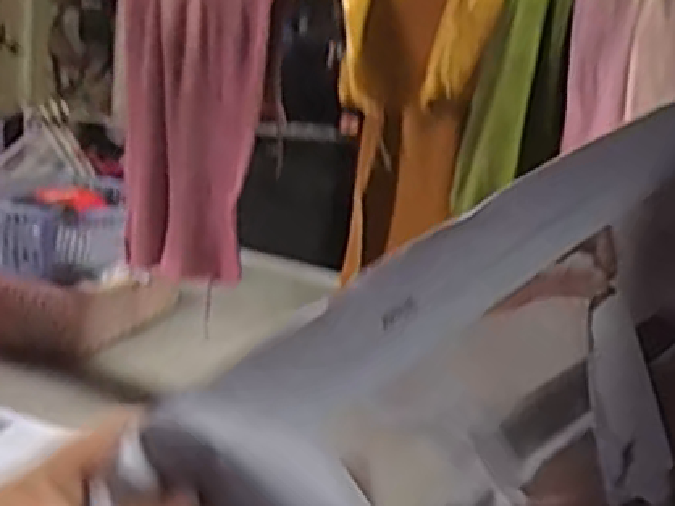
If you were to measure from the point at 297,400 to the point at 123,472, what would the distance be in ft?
0.208

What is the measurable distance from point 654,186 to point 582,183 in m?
0.030

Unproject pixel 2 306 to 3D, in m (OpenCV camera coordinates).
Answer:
(-0.445, 0.071, 1.247)

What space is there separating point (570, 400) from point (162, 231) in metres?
0.758

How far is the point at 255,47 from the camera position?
3.040 ft

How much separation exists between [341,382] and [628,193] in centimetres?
13.2

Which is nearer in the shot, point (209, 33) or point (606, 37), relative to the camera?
point (606, 37)

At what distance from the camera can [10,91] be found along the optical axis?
2731mm

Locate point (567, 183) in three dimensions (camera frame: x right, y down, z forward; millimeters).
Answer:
(88, -26, 346)

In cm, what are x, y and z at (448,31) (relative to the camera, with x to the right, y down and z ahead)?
(9.2, -18.4, 75.7)

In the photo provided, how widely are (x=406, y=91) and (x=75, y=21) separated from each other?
2114 millimetres

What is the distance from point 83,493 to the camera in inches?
12.38

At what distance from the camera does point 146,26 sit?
1003 mm

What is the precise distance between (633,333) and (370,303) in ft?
0.337

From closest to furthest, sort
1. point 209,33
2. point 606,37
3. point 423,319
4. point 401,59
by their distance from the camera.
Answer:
point 423,319 → point 606,37 → point 401,59 → point 209,33

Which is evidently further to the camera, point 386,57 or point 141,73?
point 141,73

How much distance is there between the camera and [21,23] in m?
2.581

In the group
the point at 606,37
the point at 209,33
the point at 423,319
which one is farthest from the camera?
the point at 209,33

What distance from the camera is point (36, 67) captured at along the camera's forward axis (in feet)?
9.022

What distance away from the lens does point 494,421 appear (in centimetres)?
33.5

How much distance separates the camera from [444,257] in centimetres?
34.1

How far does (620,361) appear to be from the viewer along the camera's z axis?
0.342 metres

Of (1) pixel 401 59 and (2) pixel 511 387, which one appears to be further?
(1) pixel 401 59
